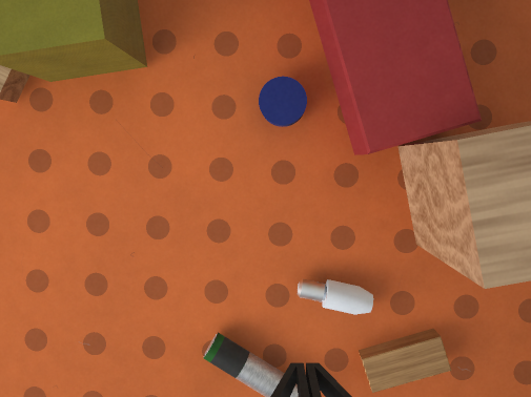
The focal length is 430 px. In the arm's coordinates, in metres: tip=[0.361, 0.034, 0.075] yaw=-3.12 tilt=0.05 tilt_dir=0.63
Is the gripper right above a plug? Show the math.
Plug: at (337, 295)
Spot straight below the gripper: (296, 277)
Error right in the picture ≈ 0.019 m
Error up in the picture ≈ -0.004 m
Picture right, in the arm's axes = (cos(yaw), sin(yaw)) = (cos(-3.12), sin(-3.12)) = (-1.000, -0.022)
Picture up, in the arm's axes = (-sin(yaw), cos(yaw)) = (0.022, -1.000)
Move = error right × picture right + error up × picture up = 0.019 × (-1.000, -0.022) + (-0.004) × (0.022, -1.000) = (-0.019, 0.004) m
New position = tip + move = (0.361, 0.034) + (-0.019, 0.004) = (0.342, 0.038) m
Distance to move = √((-0.019)² + 0.004²) = 0.019 m
Lined up (within 0.02 m)? 0.019 < 0.02, so yes
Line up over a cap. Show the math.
Cap: at (283, 101)
Spot straight below the gripper: (296, 277)
Error right in the picture ≈ -0.007 m
Error up in the picture ≈ 0.089 m
Picture right, in the arm's axes = (cos(yaw), sin(yaw)) = (cos(-3.12), sin(-3.12)) = (-1.000, -0.022)
Picture up, in the arm's axes = (-sin(yaw), cos(yaw)) = (0.022, -1.000)
Move = error right × picture right + error up × picture up = -0.007 × (-1.000, -0.022) + 0.089 × (0.022, -1.000) = (0.009, -0.089) m
New position = tip + move = (0.361, 0.034) + (0.009, -0.089) = (0.370, -0.055) m
Distance to move = √(0.009² + (-0.089)²) = 0.089 m
Lined up before moving (within 0.02 m)? 0.089 ≥ 0.02, so no
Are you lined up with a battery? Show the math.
Battery: at (245, 367)
Spot straight below the gripper: (296, 277)
Error right in the picture ≈ -0.026 m
Error up in the picture ≈ -0.041 m
Picture right, in the arm's axes = (cos(yaw), sin(yaw)) = (cos(-3.12), sin(-3.12)) = (-1.000, -0.022)
Picture up, in the arm's axes = (-sin(yaw), cos(yaw)) = (0.022, -1.000)
Move = error right × picture right + error up × picture up = -0.026 × (-1.000, -0.022) + (-0.041) × (0.022, -1.000) = (0.025, 0.042) m
New position = tip + move = (0.361, 0.034) + (0.025, 0.042) = (0.386, 0.076) m
Distance to move = √(0.025² + 0.042²) = 0.049 m
Lined up (within 0.02 m)? 0.049 ≥ 0.02, so no
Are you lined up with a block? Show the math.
Block: at (405, 360)
Spot straight below the gripper: (296, 277)
Error right in the picture ≈ 0.053 m
Error up in the picture ≈ -0.038 m
Picture right, in the arm's axes = (cos(yaw), sin(yaw)) = (cos(-3.12), sin(-3.12)) = (-1.000, -0.022)
Picture up, in the arm's axes = (-sin(yaw), cos(yaw)) = (0.022, -1.000)
Move = error right × picture right + error up × picture up = 0.053 × (-1.000, -0.022) + (-0.038) × (0.022, -1.000) = (-0.054, 0.037) m
New position = tip + move = (0.361, 0.034) + (-0.054, 0.037) = (0.307, 0.071) m
Distance to move = √((-0.054)² + 0.037²) = 0.065 m
Lined up (within 0.02 m)? 0.065 ≥ 0.02, so no
